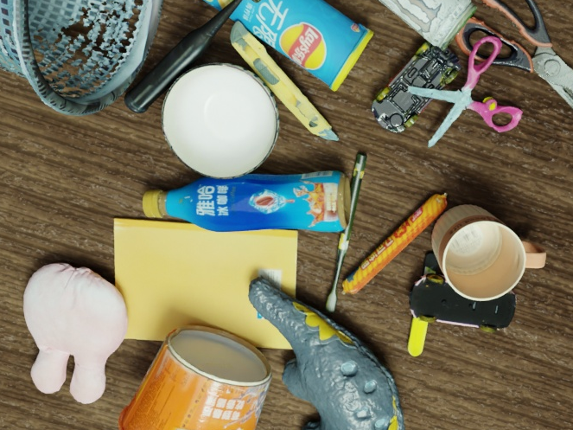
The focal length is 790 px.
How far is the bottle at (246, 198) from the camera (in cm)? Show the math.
Edges: (142, 200), (349, 200)
Actual span across the line of sight: about 22.1 cm
Apparent span = 349 - 142 = 207 px
Distance = focal length * actual span / apparent span = 790 * 22.1 / 207 = 84.3 cm
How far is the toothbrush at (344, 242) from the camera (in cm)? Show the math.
Edges: (362, 151), (329, 313)
Actual span across the line of sight: about 18.3 cm
Apparent span = sqrt((362 - 329)^2 + (313 - 151)^2) = 165 px
Distance = focal length * actual span / apparent span = 790 * 18.3 / 165 = 87.6 cm
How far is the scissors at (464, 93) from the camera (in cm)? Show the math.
Edges: (428, 140), (522, 113)
Actual span across the line of sight: about 10.2 cm
Apparent span = sqrt((522 - 428)^2 + (140 - 113)^2) = 98 px
Distance = focal length * actual span / apparent span = 790 * 10.2 / 98 = 82.2 cm
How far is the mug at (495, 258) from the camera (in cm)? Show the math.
Edges: (434, 224), (517, 284)
Actual span across the line of sight: about 10.8 cm
Apparent span = sqrt((517 - 434)^2 + (284 - 224)^2) = 102 px
Distance = focal length * actual span / apparent span = 790 * 10.8 / 102 = 83.6 cm
